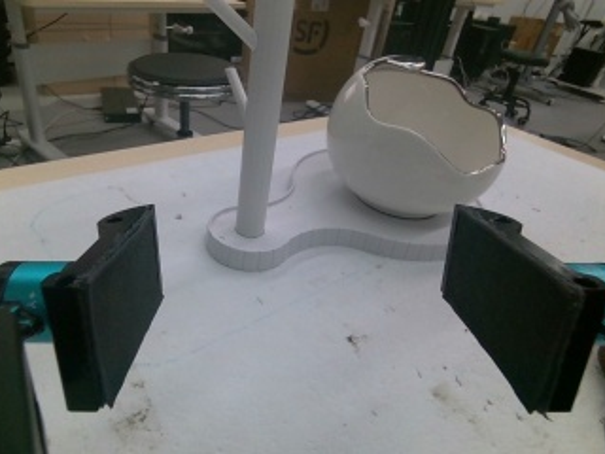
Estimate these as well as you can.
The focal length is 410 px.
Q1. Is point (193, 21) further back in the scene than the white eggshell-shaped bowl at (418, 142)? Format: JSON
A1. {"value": true}

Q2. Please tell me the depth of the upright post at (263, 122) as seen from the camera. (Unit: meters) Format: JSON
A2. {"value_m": 0.232}

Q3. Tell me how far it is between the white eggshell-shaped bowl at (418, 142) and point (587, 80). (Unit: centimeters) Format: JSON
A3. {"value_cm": 451.7}

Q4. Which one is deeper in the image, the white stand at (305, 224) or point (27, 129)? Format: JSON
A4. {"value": "point (27, 129)"}

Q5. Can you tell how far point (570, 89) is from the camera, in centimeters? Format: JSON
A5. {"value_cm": 397.9}

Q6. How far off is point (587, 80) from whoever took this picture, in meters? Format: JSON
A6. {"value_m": 3.855}

